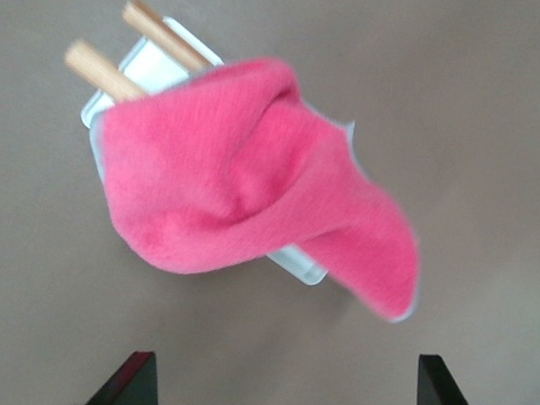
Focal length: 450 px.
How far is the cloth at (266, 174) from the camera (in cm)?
25.5
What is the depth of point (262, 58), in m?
0.37
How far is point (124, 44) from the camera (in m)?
0.34
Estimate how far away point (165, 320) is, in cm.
37.4
